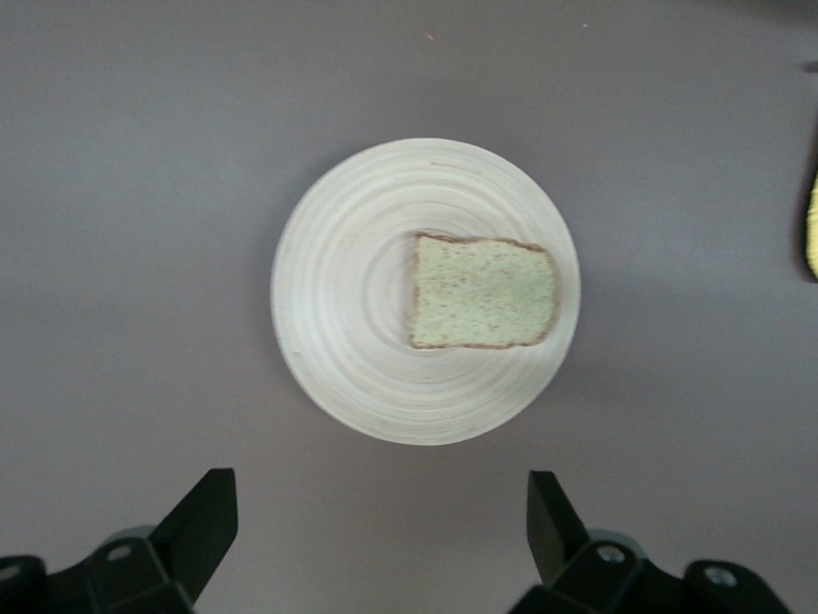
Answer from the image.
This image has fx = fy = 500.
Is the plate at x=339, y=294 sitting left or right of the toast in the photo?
left
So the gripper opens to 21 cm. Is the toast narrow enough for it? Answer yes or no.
yes
